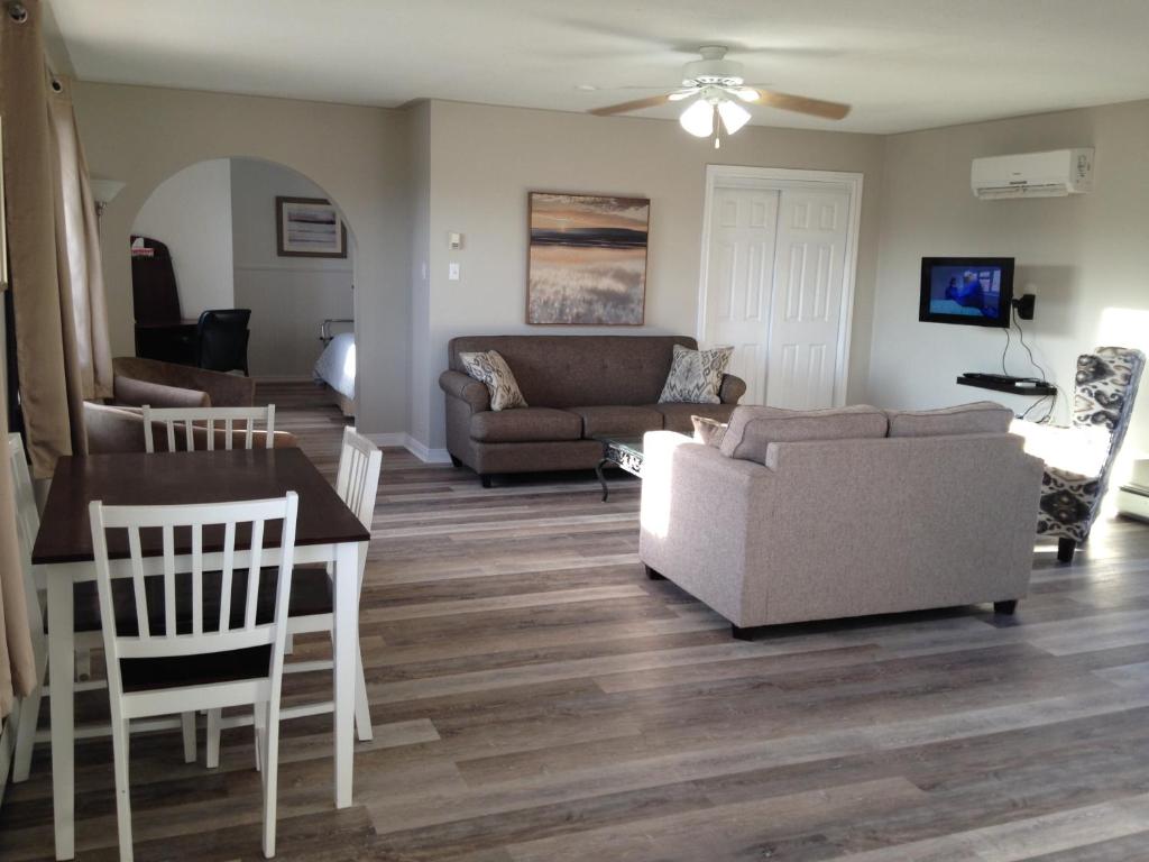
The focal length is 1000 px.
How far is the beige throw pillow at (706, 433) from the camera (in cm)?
411.1
